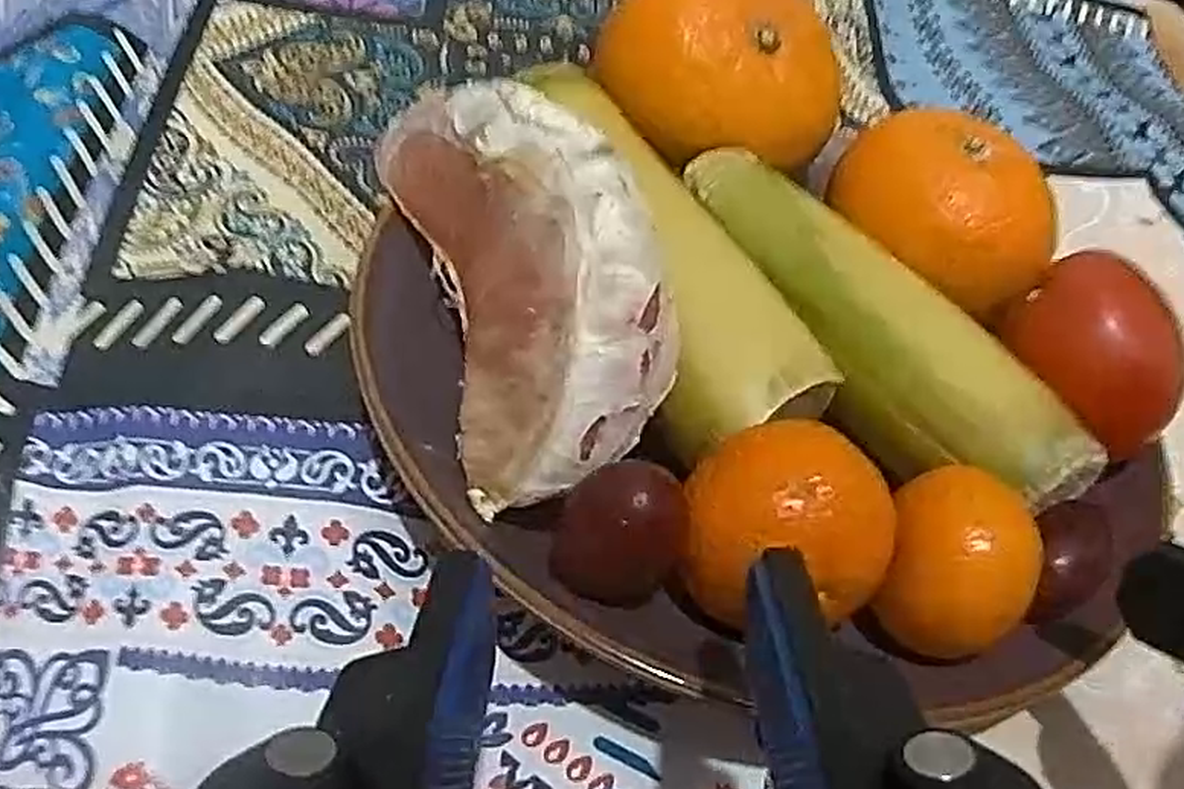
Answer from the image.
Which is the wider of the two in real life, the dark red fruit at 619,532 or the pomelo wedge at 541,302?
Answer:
pomelo wedge
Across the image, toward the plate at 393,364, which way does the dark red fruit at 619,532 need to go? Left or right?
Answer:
left
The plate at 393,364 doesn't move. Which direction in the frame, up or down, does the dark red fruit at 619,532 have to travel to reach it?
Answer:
up
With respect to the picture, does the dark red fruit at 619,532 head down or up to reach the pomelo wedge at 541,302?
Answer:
up
